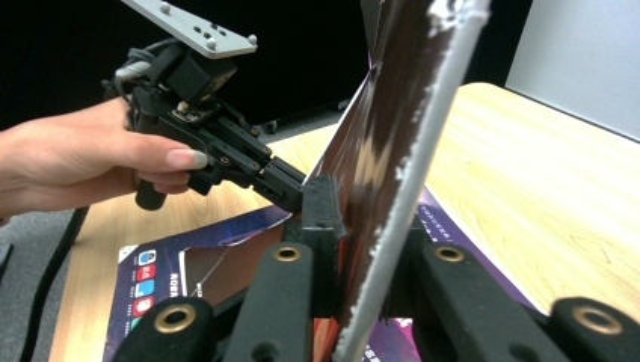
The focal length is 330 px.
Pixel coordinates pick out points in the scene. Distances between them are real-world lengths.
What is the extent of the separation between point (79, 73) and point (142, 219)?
97.8 cm

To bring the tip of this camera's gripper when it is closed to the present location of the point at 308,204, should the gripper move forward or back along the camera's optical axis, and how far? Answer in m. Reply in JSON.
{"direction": "back", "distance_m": 0.019}

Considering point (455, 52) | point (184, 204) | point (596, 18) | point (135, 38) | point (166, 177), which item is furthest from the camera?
point (596, 18)

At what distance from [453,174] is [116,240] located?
348mm

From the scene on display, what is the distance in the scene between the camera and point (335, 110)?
1717mm

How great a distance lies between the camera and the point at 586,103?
1.340 m

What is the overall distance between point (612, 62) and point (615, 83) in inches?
3.14

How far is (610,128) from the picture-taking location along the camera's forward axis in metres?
1.295

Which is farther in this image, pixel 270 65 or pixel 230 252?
pixel 270 65

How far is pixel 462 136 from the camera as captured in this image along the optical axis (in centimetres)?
40.0

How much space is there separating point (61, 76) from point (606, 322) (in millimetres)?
1332

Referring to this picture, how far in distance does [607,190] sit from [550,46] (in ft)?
4.630

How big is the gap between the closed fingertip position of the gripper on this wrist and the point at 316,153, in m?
0.295

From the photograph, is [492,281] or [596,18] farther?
[596,18]

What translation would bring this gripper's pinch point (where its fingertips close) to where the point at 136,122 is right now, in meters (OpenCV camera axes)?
(-0.131, -0.045, 0.107)

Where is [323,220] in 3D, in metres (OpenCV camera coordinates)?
(0.001, 0.010, 0.083)

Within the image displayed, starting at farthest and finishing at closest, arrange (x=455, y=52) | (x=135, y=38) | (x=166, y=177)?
(x=135, y=38), (x=166, y=177), (x=455, y=52)

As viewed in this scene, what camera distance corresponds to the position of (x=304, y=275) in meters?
0.065

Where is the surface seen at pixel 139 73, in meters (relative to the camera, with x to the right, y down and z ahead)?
(-0.118, -0.071, 0.214)

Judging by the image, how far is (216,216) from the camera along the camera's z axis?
1.097ft

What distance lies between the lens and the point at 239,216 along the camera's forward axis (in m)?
0.323

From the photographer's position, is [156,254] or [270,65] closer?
[156,254]

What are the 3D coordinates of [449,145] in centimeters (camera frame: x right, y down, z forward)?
(15.4, -4.2, 38.7)

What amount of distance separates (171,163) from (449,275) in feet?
0.633

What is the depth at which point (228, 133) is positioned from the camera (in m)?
0.254

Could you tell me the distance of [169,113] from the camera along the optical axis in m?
0.219

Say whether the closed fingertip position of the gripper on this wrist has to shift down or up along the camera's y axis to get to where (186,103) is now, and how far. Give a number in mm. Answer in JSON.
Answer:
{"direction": "up", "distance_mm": 60}
